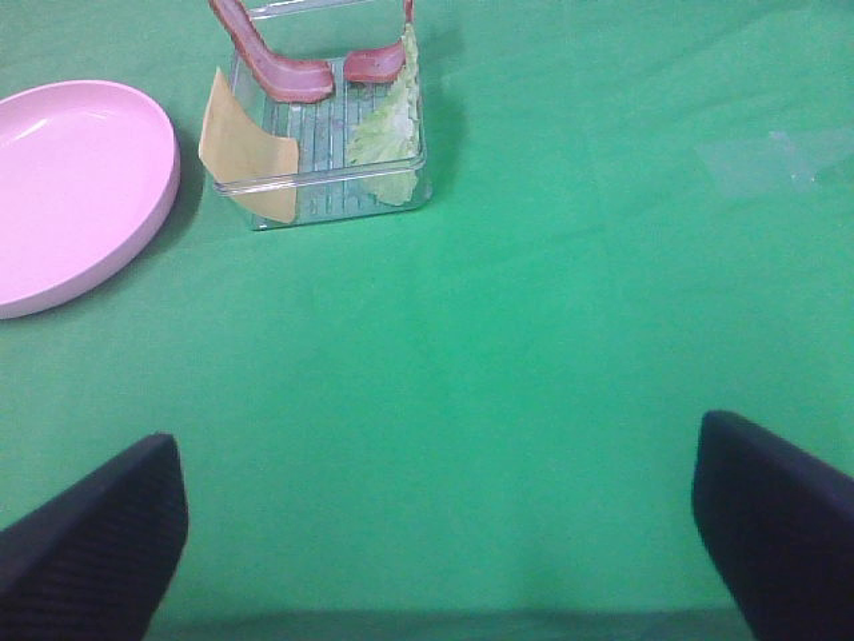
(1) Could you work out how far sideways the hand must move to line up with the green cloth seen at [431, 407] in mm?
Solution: 7 mm to the right.
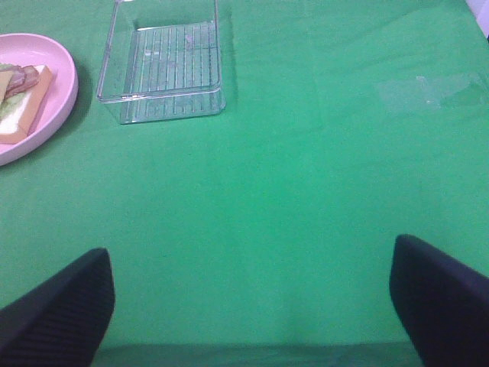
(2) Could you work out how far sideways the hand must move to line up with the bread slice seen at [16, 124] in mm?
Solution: 240 mm to the left.
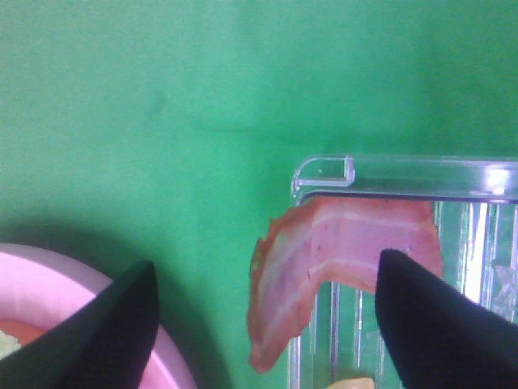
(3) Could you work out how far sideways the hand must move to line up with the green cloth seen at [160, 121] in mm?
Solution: 47 mm to the left.
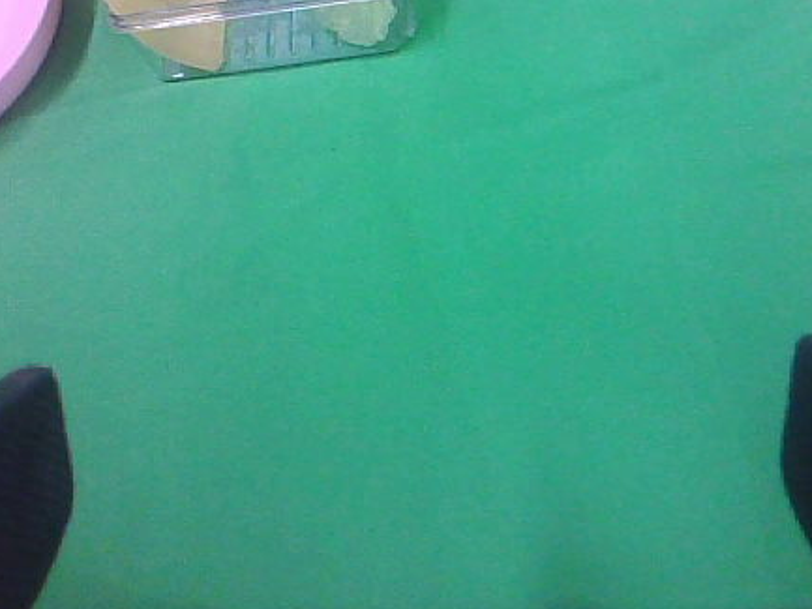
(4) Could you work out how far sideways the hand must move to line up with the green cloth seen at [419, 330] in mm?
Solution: 8 mm to the right.
